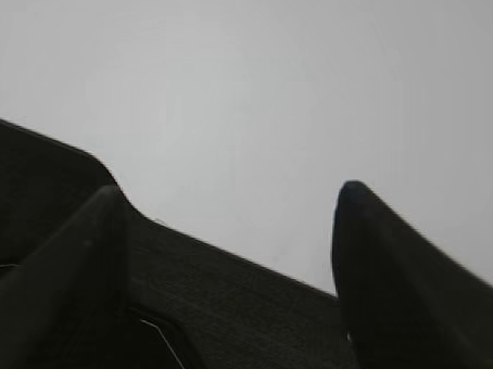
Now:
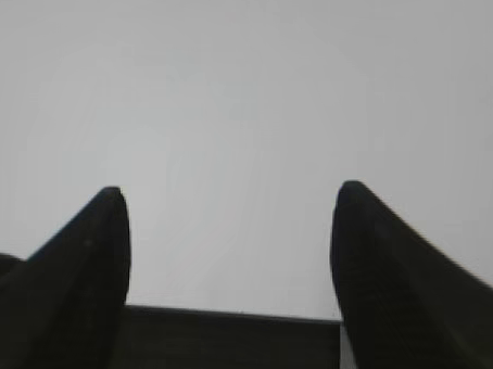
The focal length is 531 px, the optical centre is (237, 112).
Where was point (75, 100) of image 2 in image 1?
[183, 19]
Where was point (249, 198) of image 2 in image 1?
[334, 171]
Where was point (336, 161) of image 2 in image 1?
[437, 159]
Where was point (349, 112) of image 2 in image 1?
[466, 111]
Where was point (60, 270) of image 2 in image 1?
on the gripper
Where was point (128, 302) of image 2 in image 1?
[190, 237]
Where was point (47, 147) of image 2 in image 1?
[145, 59]
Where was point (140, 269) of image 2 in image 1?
[208, 209]
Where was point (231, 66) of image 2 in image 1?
[352, 27]
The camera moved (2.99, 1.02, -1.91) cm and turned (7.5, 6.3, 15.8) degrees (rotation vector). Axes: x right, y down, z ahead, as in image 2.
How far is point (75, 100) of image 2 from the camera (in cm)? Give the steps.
Match in image 1: (183, 19)
Lens distortion: small
With the camera's turn undone = (183, 19) rotated by (-7.5, -6.3, -15.8) degrees = (111, 114)
Disparity in x = 111 − 75 = 36 px
Pixels from centre = 111 − 237 = -126 px
Depth = (focal length × move right − pixels from centre × move ahead) ÷ disparity = (531 × 2.99 − (-126) × (-1.91)) ÷ 36 = (1587.69 − 240.66) ÷ 36 = 1347.03 ÷ 36 = 37.4 cm
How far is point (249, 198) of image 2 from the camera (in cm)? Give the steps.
Match in image 1: (334, 171)
Lens distortion: small
With the camera's turn undone = (334, 171) rotated by (-7.5, -6.3, -15.8) degrees = (299, 219)
Disparity in x = 299 − 249 = 50 px
Pixels from centre = 299 − 237 = 62 px
Depth = (focal length × move right − pixels from centre × move ahead) ÷ disparity = (531 × 2.99 − 62 × (-1.91)) ÷ 50 = (1587.69 − (-118.42)) ÷ 50 = 1706.11 ÷ 50 = 34.1 cm
